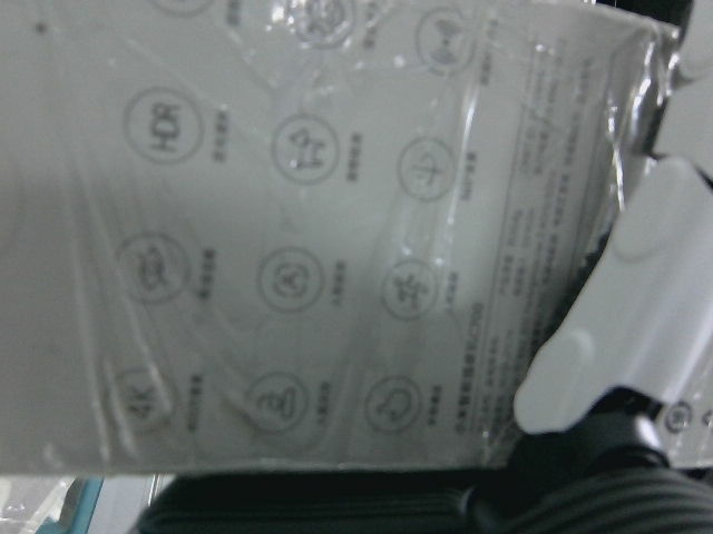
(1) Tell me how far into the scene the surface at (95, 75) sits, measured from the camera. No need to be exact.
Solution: Approximately 26 centimeters.
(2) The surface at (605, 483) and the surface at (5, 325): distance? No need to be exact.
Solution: They're about 30 centimeters apart.
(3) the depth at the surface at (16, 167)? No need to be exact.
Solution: The surface at (16, 167) sits about 25 centimeters away.
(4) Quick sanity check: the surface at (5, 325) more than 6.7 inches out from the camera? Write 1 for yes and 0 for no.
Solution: 1
